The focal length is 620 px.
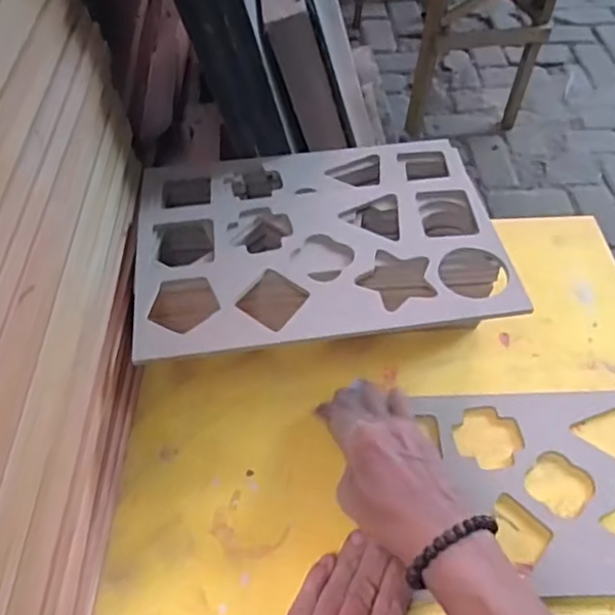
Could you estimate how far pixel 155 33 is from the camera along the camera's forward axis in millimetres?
841

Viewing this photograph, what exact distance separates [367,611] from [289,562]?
0.07 meters

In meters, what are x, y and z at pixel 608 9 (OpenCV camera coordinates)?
(1.053, -1.042, 2.160)

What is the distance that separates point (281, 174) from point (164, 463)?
28.3 cm

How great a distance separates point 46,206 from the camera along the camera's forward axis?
368mm

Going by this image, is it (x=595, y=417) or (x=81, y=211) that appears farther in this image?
(x=595, y=417)

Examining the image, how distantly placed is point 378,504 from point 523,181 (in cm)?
135.1

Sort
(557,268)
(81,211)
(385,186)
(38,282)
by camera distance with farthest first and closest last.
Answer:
1. (557,268)
2. (385,186)
3. (81,211)
4. (38,282)

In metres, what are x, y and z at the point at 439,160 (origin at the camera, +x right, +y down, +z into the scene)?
(0.127, -0.142, 0.595)

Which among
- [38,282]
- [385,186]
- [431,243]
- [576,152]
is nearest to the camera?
[38,282]

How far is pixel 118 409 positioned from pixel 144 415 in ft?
0.10

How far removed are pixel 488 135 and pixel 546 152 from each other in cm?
16.0

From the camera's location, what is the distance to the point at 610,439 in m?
0.50

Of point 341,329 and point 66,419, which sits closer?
point 66,419

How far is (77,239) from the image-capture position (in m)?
0.42

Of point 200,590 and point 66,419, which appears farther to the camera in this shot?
point 200,590

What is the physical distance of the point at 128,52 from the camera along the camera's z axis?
2.323ft

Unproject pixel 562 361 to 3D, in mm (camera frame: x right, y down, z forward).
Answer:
(230, 49, 558)

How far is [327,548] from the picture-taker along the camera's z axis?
0.45 metres

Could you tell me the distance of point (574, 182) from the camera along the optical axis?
157.6 cm

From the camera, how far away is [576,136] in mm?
1689

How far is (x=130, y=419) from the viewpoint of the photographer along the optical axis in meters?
0.53

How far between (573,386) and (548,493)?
0.10 meters
